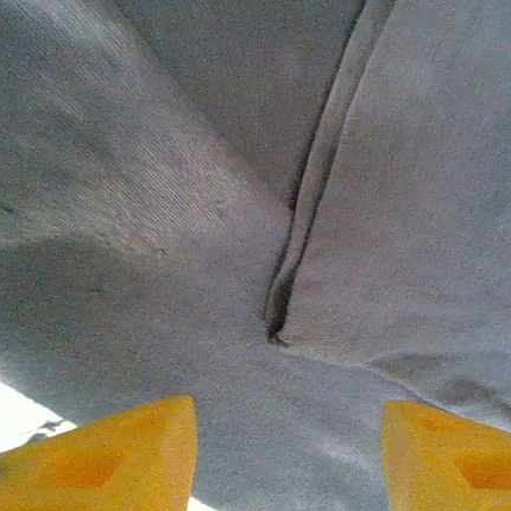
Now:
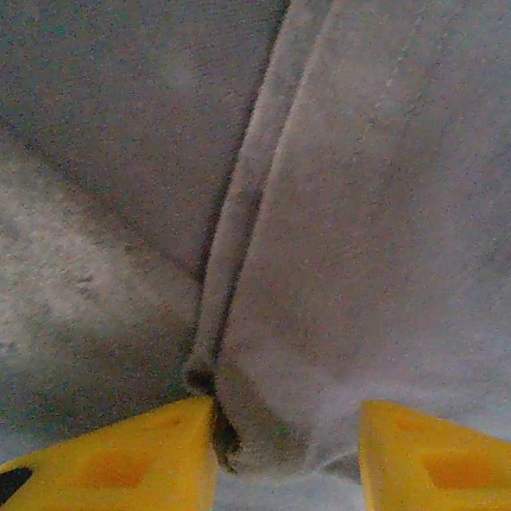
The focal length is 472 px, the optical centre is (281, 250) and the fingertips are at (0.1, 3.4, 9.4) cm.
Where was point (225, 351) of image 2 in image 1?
[301, 273]
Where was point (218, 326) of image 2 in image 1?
[299, 252]
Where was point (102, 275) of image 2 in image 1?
[232, 199]
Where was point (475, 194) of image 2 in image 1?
[475, 157]
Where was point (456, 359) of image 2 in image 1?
[463, 284]
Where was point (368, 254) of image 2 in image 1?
[402, 196]
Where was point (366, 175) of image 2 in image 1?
[403, 138]
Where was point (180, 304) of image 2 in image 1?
[277, 228]
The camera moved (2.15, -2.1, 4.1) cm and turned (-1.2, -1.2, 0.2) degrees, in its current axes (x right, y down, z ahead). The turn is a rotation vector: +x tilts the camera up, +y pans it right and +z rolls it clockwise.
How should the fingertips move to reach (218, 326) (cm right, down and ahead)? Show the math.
In image 1: (299, 252)
Lens distortion: small
With the camera's turn undone = (299, 252) rotated by (1.2, 1.2, -0.2) degrees = (309, 242)
Shift in x = 309 - 218 = 91 px
Pixels from centre = 309 - 281 = 28 px
Depth = (focal length · move right - pixels from centre · move ahead) / shift = (472 · 2.15 - 28 · 4.1) / 91 = (1014.8 - 114.8) / 91 = 900 / 91 = 9.9 cm
Right of the camera = (x - centre x) · depth / focal length = (218 - 281) · 9.9 / 472 = -1.3 cm
Down from the camera = (y - centre y) · depth / focal length = (326 - 250) · 9.9 / 472 = 1.6 cm
Offset = (right, down, depth) - fingertips = (-1.3, 1.6, 9.9) - (0.1, 3.4, 9.4) = (-1.4, -1.8, 0.5) cm
Would closing now pinch that exact spot? maybe
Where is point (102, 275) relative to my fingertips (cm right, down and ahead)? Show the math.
In image 1: (232, 199)
Lens distortion: small
With the camera's turn undone = (232, 199) rotated by (1.2, 1.2, -0.2) degrees = (242, 189)
Shift in x = 242 - 102 = 140 px
Pixels from centre = 242 - 281 = -39 px
Depth = (focal length · move right - pixels from centre · move ahead) / shift = (472 · 2.15 - (-39) · 4.1) / 140 = (1014.8 - (-159.9)) / 140 = 1174.7 / 140 = 8.4 cm
Right of the camera = (x - centre x) · depth / focal length = (102 - 281) · 8.4 / 472 = -3.2 cm
Down from the camera = (y - centre y) · depth / focal length = (275 - 250) · 8.4 / 472 = 0.4 cm
Offset = (right, down, depth) - fingertips = (-3.2, 0.4, 8.4) - (0.1, 3.4, 9.4) = (-3.3, -3.0, -1.0) cm
Would closing now pinch that exact spot? no
